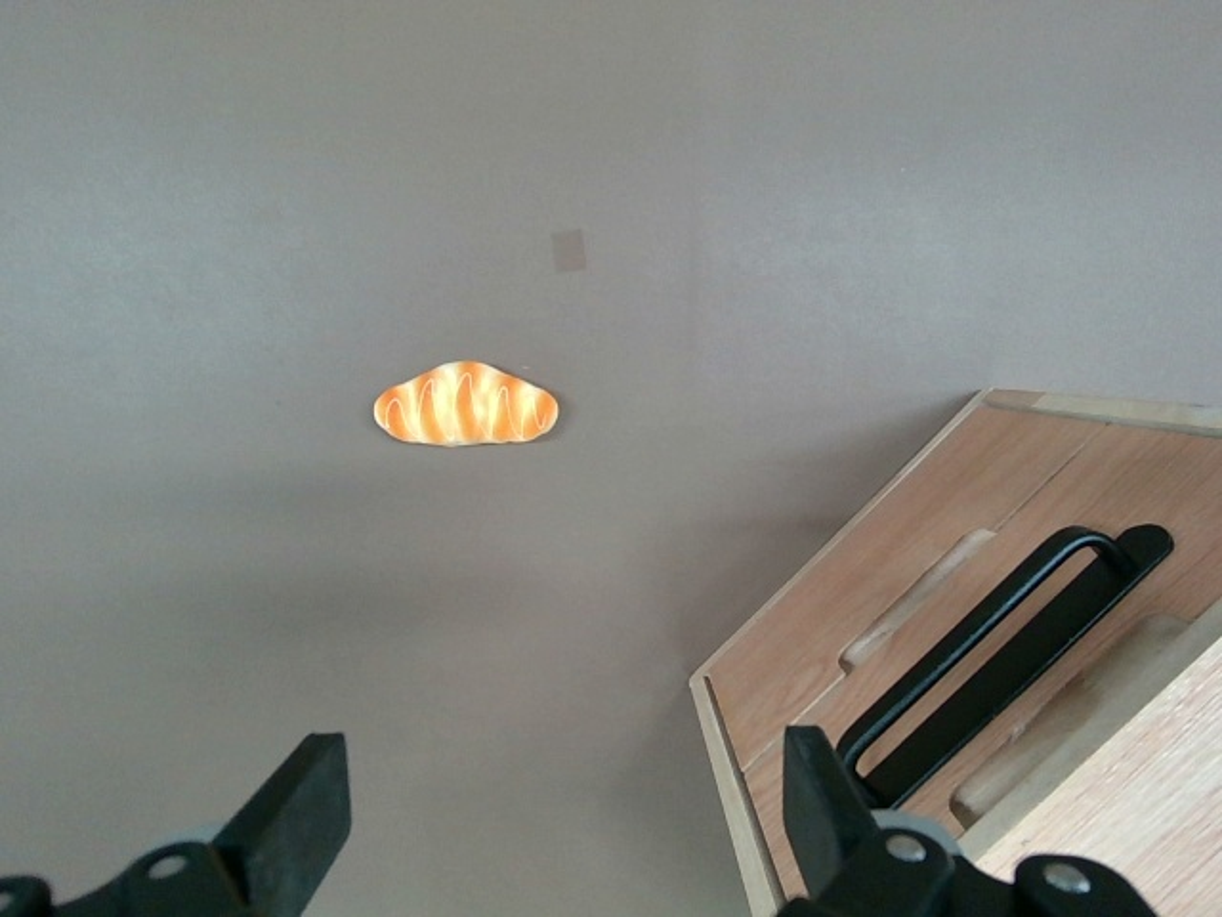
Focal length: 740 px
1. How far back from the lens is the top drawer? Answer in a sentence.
The range from the camera to the top drawer is 31.4 cm.
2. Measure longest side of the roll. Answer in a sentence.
At full length, the roll measures close to 13.9 cm.
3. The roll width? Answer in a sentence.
Edge to edge, the roll spans 6.2 cm.
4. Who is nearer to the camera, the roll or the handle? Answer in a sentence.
In the depth comparison of the roll and the handle, the closer one is the handle.
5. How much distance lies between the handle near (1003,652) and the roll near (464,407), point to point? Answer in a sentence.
Taking depth into account, the handle and the roll are 37.0 cm apart.
